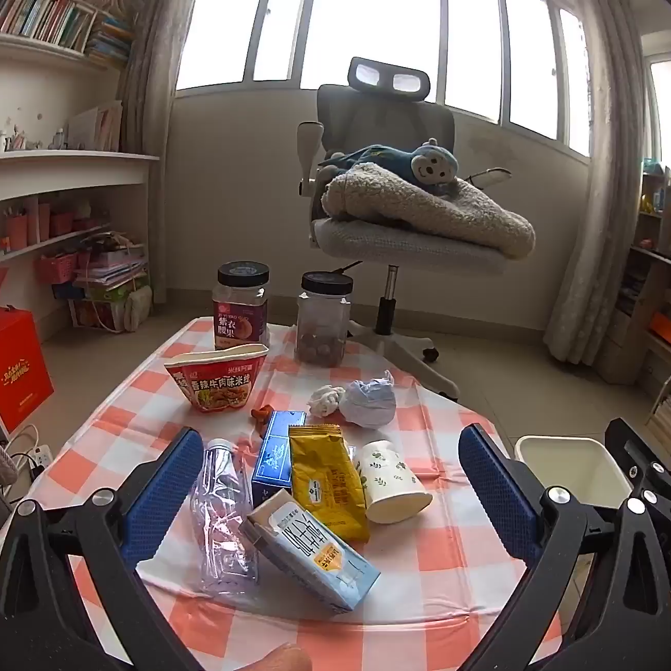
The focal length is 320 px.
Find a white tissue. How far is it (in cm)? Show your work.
Pixel: (324, 400)
Edge pixels: (318, 417), (331, 385)
Apparent size = sqrt((331 - 318)**2 + (417 - 385)**2) = 35 px
Actual size ~ 5.0 cm
Distance = focal length * actual size / apparent size = 320 * 5.0 / 35 = 45.7 cm
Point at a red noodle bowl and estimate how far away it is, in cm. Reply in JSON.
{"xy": [216, 377], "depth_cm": 41.5}
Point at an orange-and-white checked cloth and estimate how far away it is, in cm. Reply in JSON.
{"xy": [441, 568], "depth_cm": 24.9}
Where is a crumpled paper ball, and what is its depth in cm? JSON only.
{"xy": [368, 402], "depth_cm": 42.1}
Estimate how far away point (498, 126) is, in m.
1.084
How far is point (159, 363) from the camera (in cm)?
53.9
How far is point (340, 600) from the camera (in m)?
0.193
